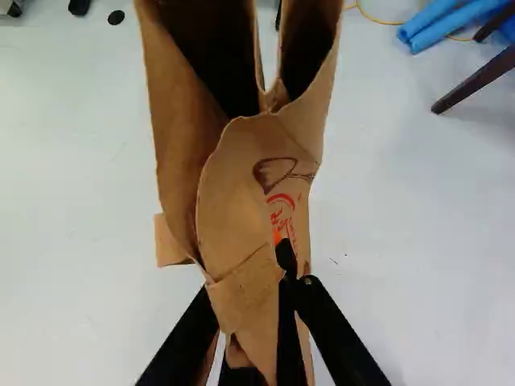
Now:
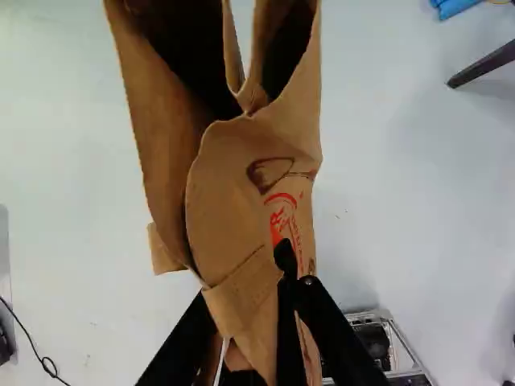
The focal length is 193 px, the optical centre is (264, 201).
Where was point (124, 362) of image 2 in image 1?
out of view
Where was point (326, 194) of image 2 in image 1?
[316, 232]
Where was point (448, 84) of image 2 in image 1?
[432, 109]
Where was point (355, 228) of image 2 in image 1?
[357, 276]
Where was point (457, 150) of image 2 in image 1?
[454, 177]
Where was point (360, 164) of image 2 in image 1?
[352, 194]
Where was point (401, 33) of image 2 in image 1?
[376, 65]
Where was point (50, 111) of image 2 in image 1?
out of view
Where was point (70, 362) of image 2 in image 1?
out of view
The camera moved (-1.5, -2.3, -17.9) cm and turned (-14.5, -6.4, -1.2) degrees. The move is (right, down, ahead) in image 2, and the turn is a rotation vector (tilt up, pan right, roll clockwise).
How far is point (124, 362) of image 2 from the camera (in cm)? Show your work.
Same point in image 1: out of view, so can't triangulate
Depth ≈ 102.3 cm
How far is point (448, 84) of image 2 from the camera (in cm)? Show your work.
Same point in image 1: (432, 109)
Lens distortion: too large to triangulate
Depth ≈ 66.5 cm
